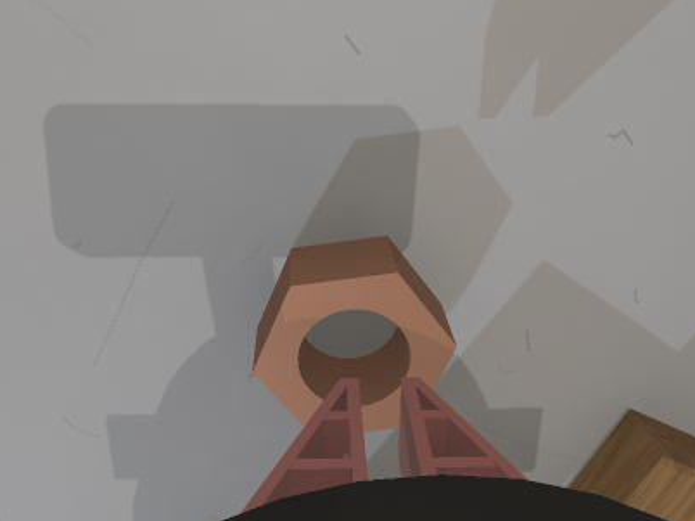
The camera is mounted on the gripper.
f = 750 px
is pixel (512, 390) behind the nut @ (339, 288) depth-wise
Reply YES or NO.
YES

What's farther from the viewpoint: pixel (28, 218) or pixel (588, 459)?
pixel (588, 459)

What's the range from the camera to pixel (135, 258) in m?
0.171 metres

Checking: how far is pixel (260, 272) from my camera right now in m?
0.174 metres

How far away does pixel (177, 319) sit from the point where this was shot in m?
0.178 metres

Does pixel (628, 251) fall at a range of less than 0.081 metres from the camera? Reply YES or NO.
NO

